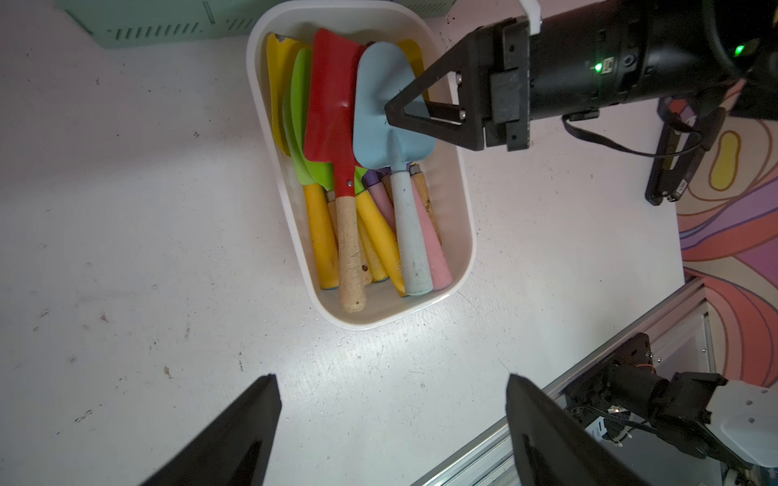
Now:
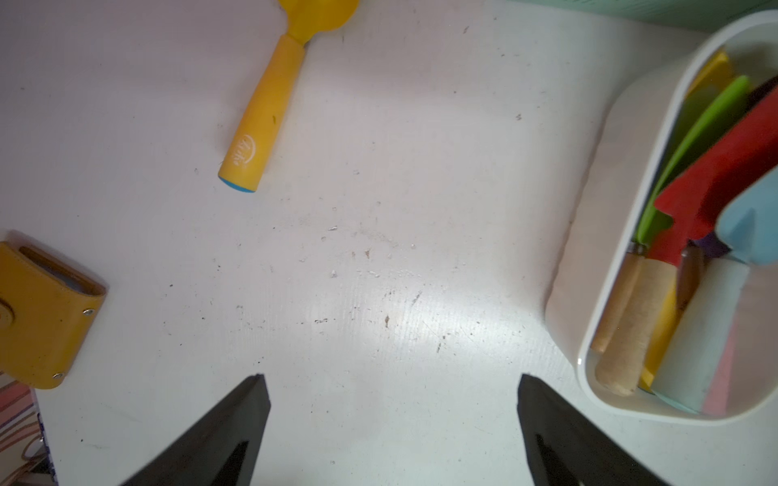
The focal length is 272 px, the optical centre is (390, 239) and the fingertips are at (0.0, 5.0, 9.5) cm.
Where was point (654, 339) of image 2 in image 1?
[388, 258]
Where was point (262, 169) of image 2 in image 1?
out of view
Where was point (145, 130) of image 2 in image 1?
out of view
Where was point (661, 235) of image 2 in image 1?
[334, 179]
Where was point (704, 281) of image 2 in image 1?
[393, 197]
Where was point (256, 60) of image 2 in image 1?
out of view
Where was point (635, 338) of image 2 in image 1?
[344, 263]
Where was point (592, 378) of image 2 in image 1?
[337, 310]
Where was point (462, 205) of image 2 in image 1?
[186, 227]
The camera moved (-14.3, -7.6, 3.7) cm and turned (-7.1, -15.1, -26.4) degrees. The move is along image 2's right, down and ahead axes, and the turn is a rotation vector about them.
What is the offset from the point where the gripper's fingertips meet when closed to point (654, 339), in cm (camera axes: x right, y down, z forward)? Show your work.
Match in image 1: (388, 258)
Lens distortion: small
Corrected for the turn = (388, 258) rotated by (7.1, 15.1, 26.4) degrees = (458, 239)
Disparity in x = 458 - 654 = -196 px
Pixels from centre = 458 - 390 = 68 px
Depth = (focal length * move right - pixels from centre * move ahead) / disparity = (272 * (-14.3) - 68 * 3.7) / (-196) = (-3889.6 - 251.6) / (-196) = -4141.2 / (-196) = 21.1 cm
Right of the camera ≈ 20.6 cm
Down from the camera ≈ 7.3 cm
From the fingertips = (right, down, depth) - fingertips = (20.6, 7.3, 21.1) - (0.0, 5.0, 9.5) = (20.6, 2.3, 11.6) cm
Would closing now pinch that exact spot? no
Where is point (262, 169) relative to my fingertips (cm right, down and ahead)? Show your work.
Match in image 1: out of view, so can't triangulate
Depth ≈ 19.3 cm
Right of the camera ≈ -9.1 cm
Down from the camera ≈ -4.6 cm
From the fingertips = (right, down, depth) - fingertips = (-9.1, -4.6, 19.3) - (0.0, 5.0, 9.5) = (-9.1, -9.6, 9.8) cm
Would closing now pinch that exact spot? no
